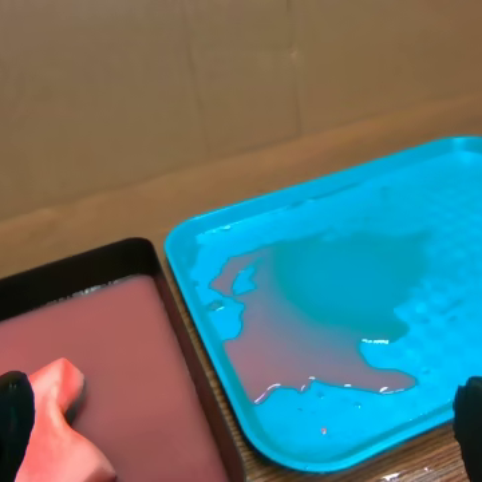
Operator: how far in front of the tool tip is the tray at 462,260, along the approach
Robot: roughly 25.4 cm
Operator: How far do I need to slide sideways to line up with the tray at 462,260?
Robot: 18.5 cm right
